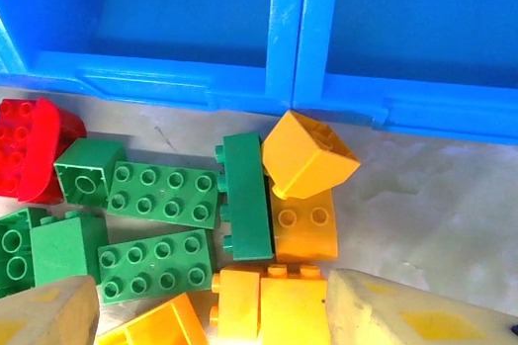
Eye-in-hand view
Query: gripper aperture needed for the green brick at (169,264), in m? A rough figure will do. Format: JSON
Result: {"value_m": 0.03}
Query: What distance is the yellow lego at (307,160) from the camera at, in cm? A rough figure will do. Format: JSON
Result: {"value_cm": 17}
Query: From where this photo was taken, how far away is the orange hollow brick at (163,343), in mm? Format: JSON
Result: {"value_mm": 177}
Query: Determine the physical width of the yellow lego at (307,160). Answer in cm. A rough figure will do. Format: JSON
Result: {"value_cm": 4}
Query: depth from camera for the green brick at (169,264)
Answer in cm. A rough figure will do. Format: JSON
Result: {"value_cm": 21}
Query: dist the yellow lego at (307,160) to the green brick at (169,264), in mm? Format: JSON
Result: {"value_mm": 93}
